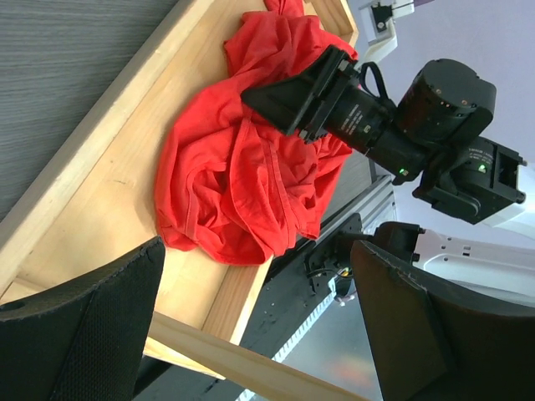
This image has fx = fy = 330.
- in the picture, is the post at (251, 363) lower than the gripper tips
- yes
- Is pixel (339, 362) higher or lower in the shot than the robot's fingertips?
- lower
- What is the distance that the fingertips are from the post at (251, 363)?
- 0.065 meters
